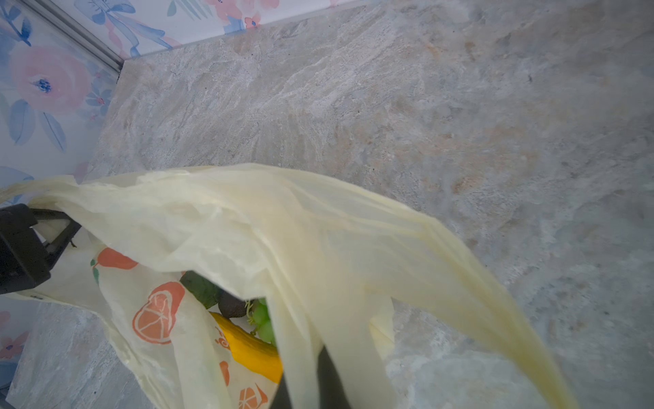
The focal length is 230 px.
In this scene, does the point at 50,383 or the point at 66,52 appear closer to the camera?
the point at 50,383

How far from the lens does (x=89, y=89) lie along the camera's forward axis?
0.57 meters

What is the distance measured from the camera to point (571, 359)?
203mm

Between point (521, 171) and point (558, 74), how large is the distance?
118 mm

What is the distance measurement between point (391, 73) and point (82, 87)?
72.5 cm

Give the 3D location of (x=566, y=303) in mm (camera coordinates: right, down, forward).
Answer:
(237, 86, 213)

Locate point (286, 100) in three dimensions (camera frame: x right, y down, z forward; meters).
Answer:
(-0.043, -0.163, 0.384)

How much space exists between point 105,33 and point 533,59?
0.84 m

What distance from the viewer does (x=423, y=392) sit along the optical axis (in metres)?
0.23

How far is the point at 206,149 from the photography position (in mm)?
414

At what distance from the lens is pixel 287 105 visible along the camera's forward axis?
0.38 m

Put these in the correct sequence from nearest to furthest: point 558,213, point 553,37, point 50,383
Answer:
point 558,213 < point 553,37 < point 50,383

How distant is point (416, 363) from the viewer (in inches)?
9.37

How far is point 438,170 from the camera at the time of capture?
27.8cm

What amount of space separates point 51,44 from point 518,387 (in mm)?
963

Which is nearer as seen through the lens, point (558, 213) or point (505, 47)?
point (558, 213)

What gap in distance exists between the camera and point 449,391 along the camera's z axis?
0.735 ft

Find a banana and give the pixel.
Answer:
(251, 348)

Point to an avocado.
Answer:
(231,306)
